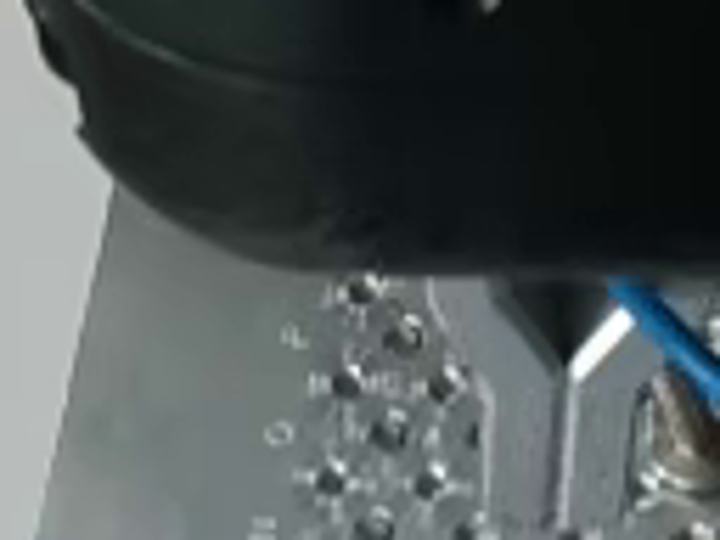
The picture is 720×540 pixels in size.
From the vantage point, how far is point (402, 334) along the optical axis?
33.9 centimetres

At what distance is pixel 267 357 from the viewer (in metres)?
0.346

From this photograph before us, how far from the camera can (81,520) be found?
1.122 feet

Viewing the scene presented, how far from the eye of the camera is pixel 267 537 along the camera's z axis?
0.328 metres

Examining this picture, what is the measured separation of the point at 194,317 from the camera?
35.5cm

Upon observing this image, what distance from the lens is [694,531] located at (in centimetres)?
30.4

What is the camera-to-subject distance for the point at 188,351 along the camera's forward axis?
0.352 metres
